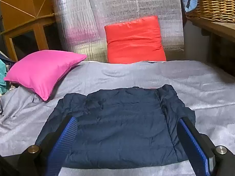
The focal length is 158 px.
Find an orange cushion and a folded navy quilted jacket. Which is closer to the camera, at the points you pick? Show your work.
Orange cushion: at (134, 40), depth ~ 107.4 cm
Folded navy quilted jacket: at (120, 124), depth ~ 41.8 cm
Comparison: 41.8 < 107.4
Closer to the camera: folded navy quilted jacket
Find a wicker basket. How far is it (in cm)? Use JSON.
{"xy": [218, 1], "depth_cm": 65.1}
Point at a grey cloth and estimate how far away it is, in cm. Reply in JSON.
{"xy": [213, 99], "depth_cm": 53.1}
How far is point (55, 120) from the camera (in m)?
0.478
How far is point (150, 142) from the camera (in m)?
0.364
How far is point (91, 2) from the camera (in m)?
1.107
